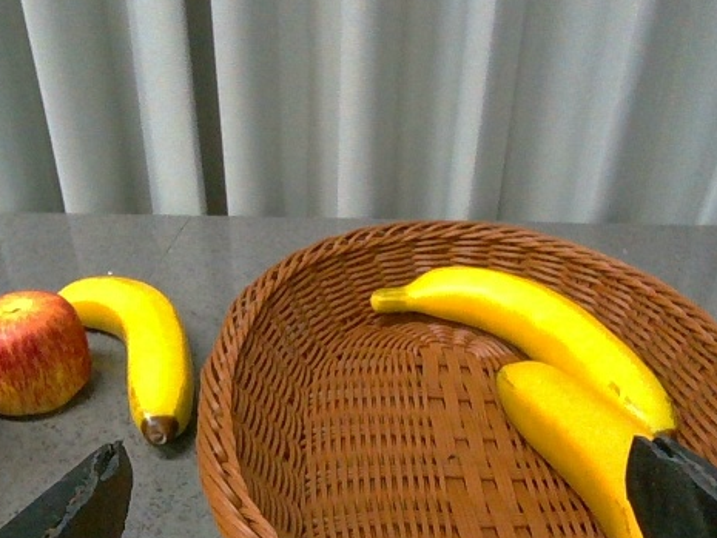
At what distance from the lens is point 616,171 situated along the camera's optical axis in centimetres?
65.1

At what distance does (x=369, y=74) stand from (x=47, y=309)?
0.37 metres

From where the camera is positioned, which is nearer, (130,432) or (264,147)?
(130,432)

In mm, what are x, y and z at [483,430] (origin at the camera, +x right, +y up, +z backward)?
(66, -87, -327)

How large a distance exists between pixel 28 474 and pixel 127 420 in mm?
59

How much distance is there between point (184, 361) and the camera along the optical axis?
0.34 m

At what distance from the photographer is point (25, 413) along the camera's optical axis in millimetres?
329

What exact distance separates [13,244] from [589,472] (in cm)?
52.4

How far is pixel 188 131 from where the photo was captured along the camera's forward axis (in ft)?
1.99

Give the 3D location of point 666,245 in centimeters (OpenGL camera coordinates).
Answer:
(28.6, 2.0, -59.4)

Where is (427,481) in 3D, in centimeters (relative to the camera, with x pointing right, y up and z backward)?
(3.3, -10.2, -29.1)

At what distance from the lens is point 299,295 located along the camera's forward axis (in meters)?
0.38

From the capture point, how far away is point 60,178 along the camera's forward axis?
2.059ft

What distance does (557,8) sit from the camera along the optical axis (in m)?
0.60

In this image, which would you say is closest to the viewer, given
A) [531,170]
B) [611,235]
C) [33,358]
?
[33,358]

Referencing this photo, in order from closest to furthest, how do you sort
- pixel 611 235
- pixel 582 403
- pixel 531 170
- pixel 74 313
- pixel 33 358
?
pixel 582 403 < pixel 33 358 < pixel 74 313 < pixel 611 235 < pixel 531 170

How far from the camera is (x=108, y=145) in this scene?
0.64 metres

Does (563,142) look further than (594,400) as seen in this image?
Yes

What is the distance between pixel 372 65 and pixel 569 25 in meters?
0.19

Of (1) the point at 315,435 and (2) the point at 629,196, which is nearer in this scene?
(1) the point at 315,435

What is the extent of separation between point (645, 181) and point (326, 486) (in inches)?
20.83

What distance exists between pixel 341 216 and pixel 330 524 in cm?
42.3

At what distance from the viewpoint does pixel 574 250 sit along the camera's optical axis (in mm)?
404
